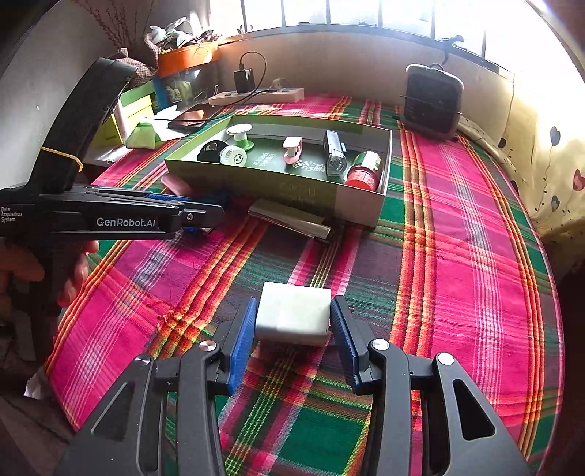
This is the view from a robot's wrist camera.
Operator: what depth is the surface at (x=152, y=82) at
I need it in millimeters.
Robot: 458 millimeters
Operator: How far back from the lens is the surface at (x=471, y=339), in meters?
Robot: 0.110 meters
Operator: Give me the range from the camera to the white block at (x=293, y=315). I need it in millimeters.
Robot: 118 millimeters
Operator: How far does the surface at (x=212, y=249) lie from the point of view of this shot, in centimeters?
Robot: 17.8 centimeters
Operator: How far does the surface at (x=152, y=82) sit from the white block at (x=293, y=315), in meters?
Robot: 0.770 meters
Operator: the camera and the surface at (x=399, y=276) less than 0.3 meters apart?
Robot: Yes
